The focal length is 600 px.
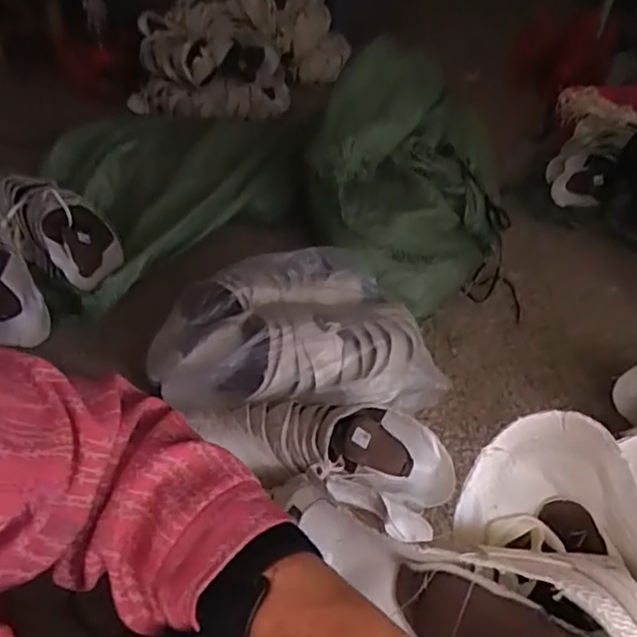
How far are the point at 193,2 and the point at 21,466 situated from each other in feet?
4.184

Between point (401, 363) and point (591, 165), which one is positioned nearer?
point (401, 363)

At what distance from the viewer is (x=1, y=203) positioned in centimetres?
121.0

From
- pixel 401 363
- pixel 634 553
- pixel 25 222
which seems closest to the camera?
pixel 634 553

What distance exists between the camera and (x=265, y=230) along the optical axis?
4.173 feet

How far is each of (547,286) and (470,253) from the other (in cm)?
25.3

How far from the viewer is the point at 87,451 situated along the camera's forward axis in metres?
0.288

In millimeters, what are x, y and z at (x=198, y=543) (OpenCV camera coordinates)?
(-55, 103, 274)

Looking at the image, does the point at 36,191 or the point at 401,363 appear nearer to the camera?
the point at 401,363

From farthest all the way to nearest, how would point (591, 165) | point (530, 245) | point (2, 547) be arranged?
point (591, 165) → point (530, 245) → point (2, 547)

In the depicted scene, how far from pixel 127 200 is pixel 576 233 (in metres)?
1.052

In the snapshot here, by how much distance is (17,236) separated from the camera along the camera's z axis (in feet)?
4.006

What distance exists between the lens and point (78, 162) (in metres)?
1.256

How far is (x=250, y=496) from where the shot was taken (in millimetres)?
290

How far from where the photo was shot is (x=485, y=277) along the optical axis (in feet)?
4.018

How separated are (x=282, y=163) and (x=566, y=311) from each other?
2.285 ft

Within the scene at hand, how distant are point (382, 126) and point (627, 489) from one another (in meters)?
0.865

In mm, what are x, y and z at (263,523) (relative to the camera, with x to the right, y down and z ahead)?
(-26, 95, 277)

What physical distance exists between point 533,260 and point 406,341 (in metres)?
0.530

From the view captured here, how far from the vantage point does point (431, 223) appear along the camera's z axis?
112.3 centimetres

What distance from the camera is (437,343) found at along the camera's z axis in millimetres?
1141

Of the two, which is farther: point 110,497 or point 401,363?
point 401,363

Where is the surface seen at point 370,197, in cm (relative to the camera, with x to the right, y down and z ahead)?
(9.5, -22.1, 109.1)
